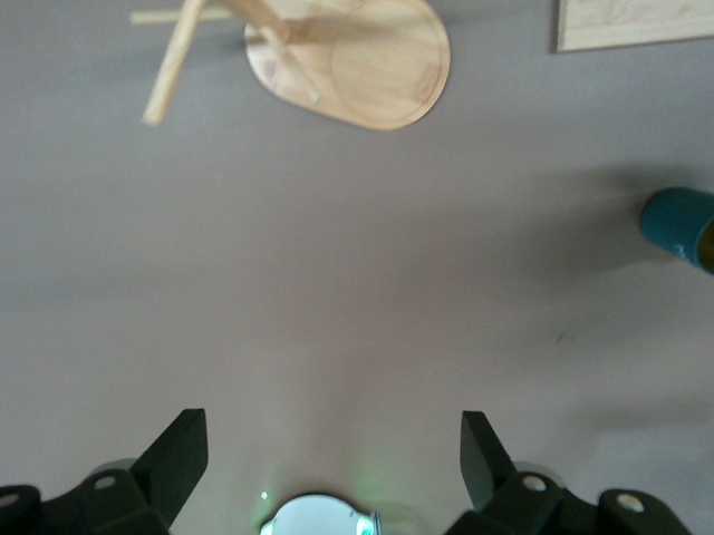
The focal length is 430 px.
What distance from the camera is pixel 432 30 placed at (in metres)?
0.451

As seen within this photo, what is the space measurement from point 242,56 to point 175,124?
10.9 centimetres

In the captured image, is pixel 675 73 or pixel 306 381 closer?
pixel 675 73

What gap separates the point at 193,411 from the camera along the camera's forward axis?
150mm

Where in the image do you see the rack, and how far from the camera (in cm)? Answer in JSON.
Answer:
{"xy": [369, 56], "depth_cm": 46.1}

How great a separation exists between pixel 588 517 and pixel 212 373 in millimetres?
588

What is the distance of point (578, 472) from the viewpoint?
687mm

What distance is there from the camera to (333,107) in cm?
48.0

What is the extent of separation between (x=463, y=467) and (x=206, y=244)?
47.3cm

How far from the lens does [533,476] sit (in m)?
0.108

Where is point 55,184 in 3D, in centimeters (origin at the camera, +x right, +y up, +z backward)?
(-36.9, 10.6, -51.8)

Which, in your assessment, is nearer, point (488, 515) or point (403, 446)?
point (488, 515)

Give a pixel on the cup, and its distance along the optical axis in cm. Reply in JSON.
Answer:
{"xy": [678, 222], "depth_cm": 47.4}

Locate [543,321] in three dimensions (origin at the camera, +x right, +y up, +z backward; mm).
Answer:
(250, -67, -588)

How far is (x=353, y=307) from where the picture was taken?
578 mm

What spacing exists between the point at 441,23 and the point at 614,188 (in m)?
0.285

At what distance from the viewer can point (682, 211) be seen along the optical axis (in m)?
0.477

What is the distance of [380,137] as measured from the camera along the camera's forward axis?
49.9 cm

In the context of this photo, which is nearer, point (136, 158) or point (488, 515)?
point (488, 515)
